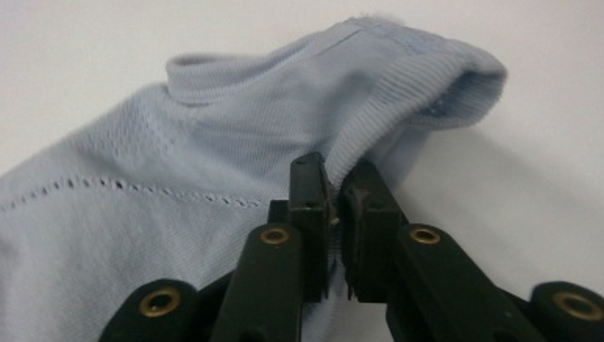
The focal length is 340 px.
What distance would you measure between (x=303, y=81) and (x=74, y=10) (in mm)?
171

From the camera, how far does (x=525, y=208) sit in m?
0.133

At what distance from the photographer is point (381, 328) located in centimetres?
12.0

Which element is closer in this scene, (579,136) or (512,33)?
(579,136)

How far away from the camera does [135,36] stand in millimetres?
187

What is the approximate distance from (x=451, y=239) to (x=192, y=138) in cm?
11.3

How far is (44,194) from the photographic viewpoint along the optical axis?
145 mm

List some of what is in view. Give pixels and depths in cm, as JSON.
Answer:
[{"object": "shirt", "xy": [161, 213], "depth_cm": 13.7}]

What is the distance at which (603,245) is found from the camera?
125 mm

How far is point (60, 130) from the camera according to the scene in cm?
16.5

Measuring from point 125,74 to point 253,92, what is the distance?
0.085 m

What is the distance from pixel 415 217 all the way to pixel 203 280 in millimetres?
83

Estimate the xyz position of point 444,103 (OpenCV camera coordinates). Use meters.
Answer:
(0.047, -0.022, 0.112)

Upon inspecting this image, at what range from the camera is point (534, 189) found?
135 mm

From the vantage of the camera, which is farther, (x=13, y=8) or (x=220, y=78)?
(x=13, y=8)

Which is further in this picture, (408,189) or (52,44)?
(52,44)

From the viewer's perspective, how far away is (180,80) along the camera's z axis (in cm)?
16.0

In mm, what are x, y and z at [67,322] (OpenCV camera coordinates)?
(-80, 52, 114)
